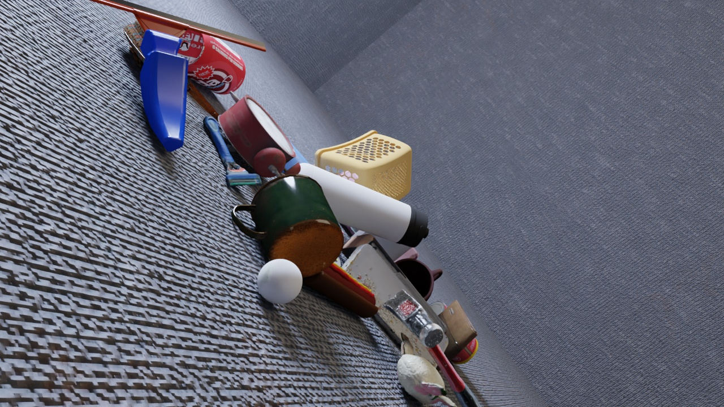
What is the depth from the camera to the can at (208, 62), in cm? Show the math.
Edge pixels: (180, 36), (244, 78)
Real span across the line of sight ≈ 11.8 cm
Span in pixels = √((244 - 180)² + (78 - 36)²) = 77 px
Focal length ≈ 520 px
Distance = focal length · real span / span in pixels = 520 · 11.8 / 77 = 79.7 cm
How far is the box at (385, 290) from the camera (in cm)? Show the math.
Edge pixels: (349, 256), (437, 364)
Real span across the line of sight ≈ 21.9 cm
Span in pixels = √((437 - 349)² + (364 - 256)²) = 139 px
Distance = focal length · real span / span in pixels = 520 · 21.9 / 139 = 81.9 cm
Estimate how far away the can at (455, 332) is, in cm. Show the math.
Edge pixels: (440, 301), (460, 364)
Real span across the line of sight ≈ 13.0 cm
Span in pixels = √((460 - 440)² + (364 - 301)²) = 66 px
Distance = focal length · real span / span in pixels = 520 · 13.0 / 66 = 102.4 cm
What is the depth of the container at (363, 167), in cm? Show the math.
Edge pixels: (316, 151), (410, 190)
Real span across the line of sight ≈ 19.2 cm
Span in pixels = √((410 - 316)² + (190 - 151)²) = 102 px
Distance = focal length · real span / span in pixels = 520 · 19.2 / 102 = 97.9 cm
